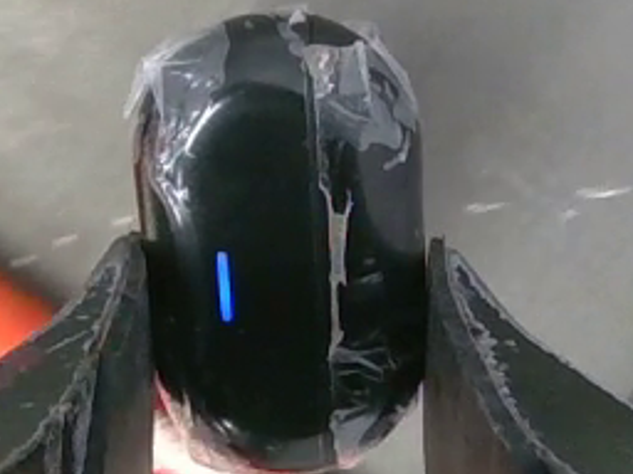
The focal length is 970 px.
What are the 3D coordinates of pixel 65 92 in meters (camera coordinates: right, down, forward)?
(-0.046, -0.026, 0.175)

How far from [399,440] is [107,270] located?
0.09 m

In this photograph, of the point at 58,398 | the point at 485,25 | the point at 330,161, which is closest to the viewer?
the point at 58,398

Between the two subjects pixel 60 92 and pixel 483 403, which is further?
pixel 60 92

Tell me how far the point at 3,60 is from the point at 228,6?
4.2 cm

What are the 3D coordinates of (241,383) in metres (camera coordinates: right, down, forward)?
(-0.010, 0.019, 0.131)

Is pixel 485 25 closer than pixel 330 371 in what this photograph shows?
No

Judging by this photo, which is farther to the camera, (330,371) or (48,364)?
(330,371)

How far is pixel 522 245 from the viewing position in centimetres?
18.6

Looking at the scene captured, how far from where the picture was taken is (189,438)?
0.14 m

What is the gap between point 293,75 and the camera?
12.2 cm

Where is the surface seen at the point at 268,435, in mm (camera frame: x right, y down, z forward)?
(-6, 27, 135)

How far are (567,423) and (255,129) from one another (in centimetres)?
5.5

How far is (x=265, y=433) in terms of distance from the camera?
134 mm

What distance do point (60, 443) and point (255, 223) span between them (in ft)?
0.16

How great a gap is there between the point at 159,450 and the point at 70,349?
20 millimetres

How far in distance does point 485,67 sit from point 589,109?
21 millimetres

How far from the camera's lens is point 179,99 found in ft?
0.41

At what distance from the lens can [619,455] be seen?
0.08m

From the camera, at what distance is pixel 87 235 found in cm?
18.4

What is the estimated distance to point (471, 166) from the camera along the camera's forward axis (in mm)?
181

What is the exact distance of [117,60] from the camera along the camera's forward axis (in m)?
0.17

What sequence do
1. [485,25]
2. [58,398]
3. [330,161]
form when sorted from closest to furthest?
[58,398], [330,161], [485,25]
